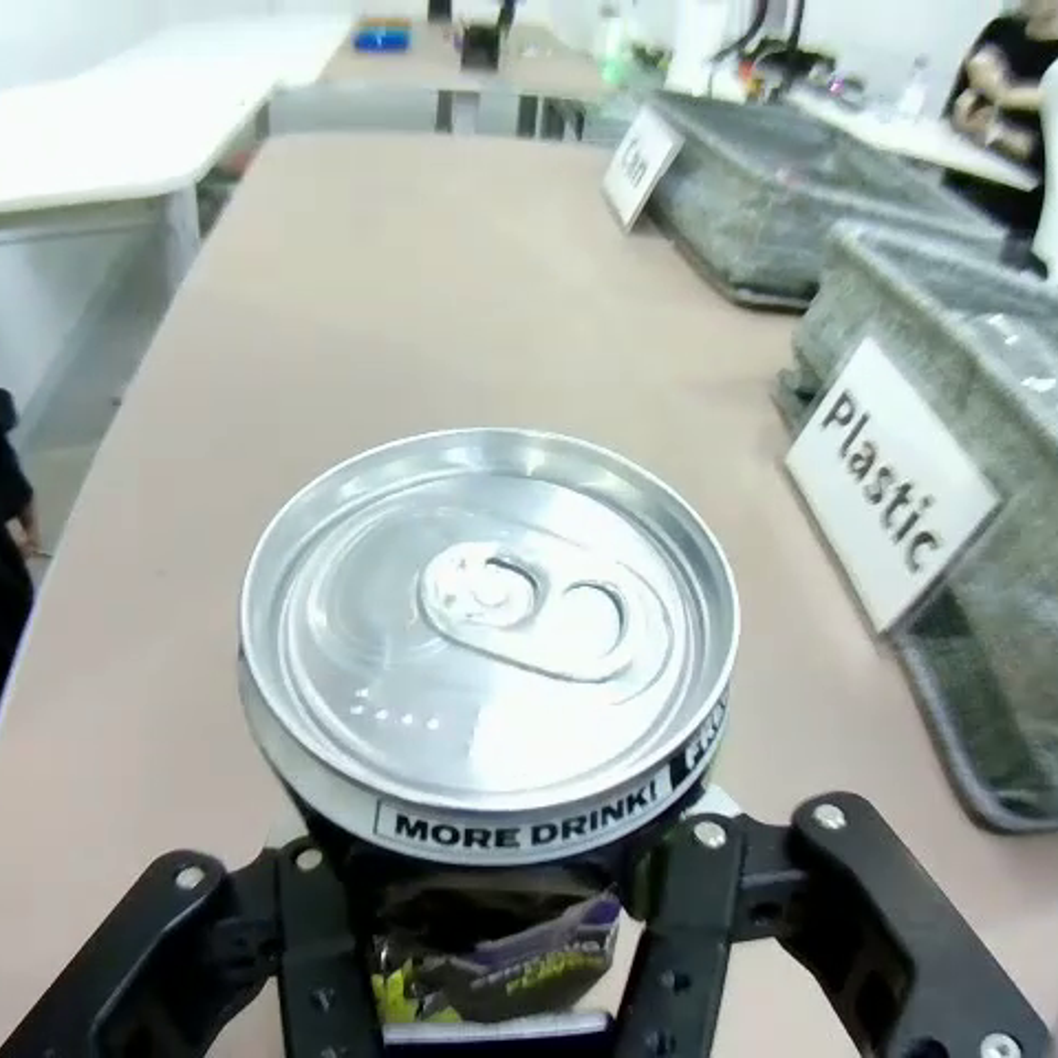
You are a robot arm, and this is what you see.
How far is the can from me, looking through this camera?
9.7 cm.

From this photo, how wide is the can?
6.1 cm.

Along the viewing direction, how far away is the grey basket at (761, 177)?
42.8 cm.

